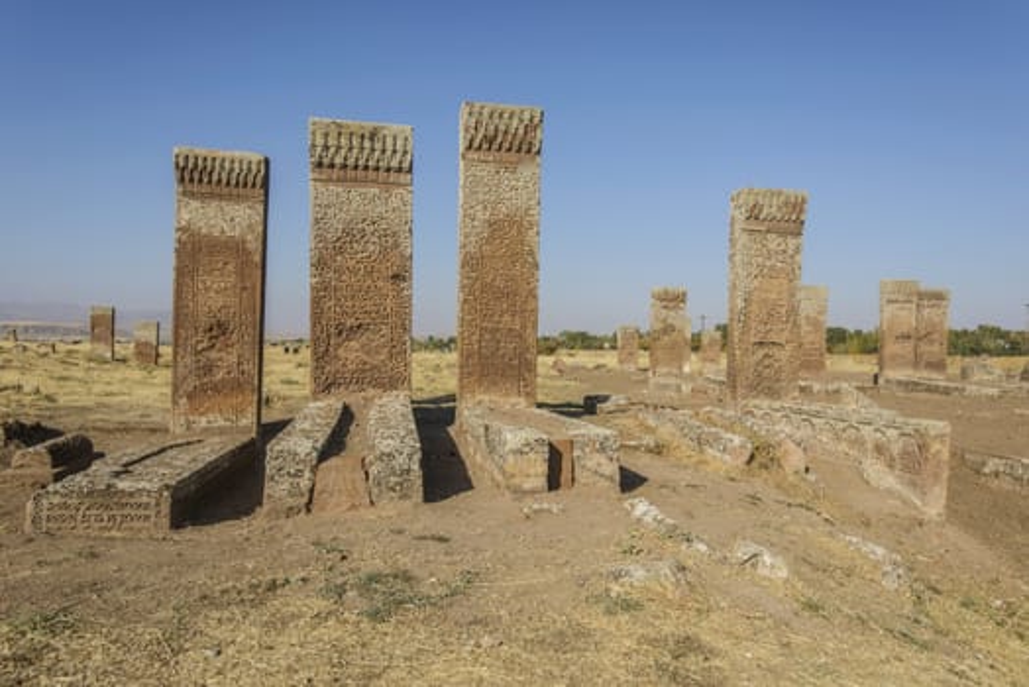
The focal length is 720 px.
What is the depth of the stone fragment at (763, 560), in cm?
495.7
